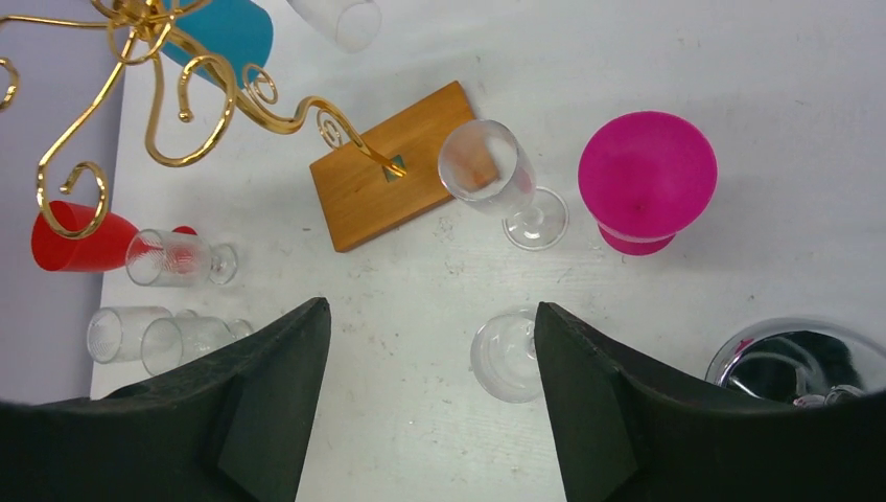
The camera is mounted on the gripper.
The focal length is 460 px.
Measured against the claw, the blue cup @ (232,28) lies left.
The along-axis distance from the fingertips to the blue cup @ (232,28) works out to 11.9 inches.
